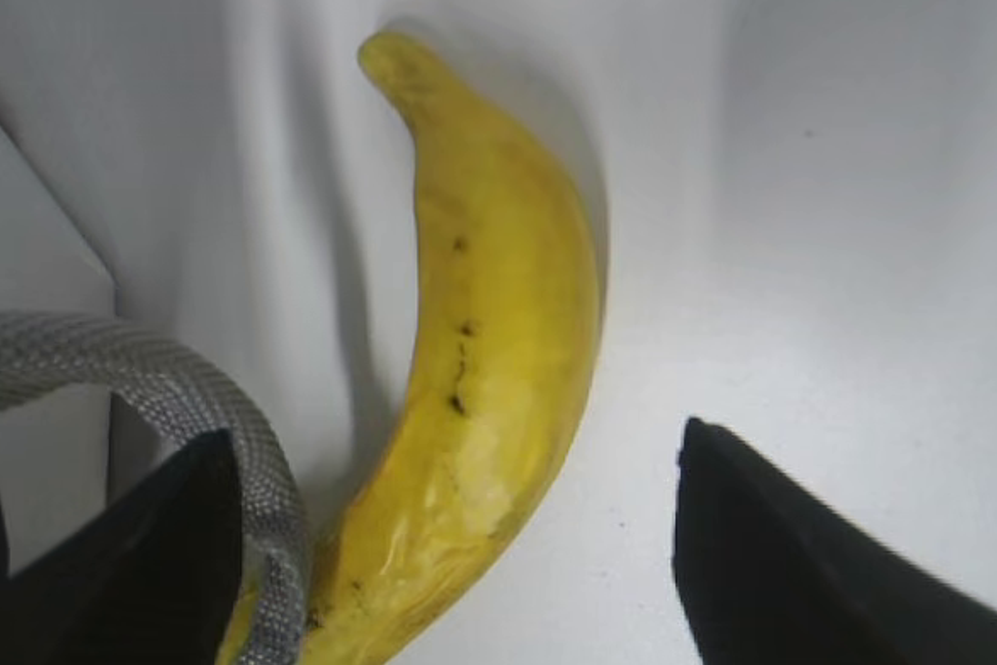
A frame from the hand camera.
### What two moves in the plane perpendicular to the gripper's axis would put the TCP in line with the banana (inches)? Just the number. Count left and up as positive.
(-0.4, +0.0)

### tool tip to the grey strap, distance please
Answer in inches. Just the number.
2.2

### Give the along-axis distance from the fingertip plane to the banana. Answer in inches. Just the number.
1.8

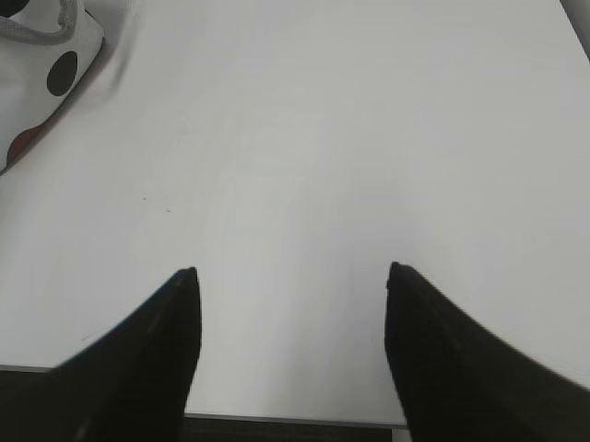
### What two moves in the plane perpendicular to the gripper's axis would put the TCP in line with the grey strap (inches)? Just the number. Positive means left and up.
(+8.8, +1.9)

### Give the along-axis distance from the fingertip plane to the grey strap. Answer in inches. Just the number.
12.1

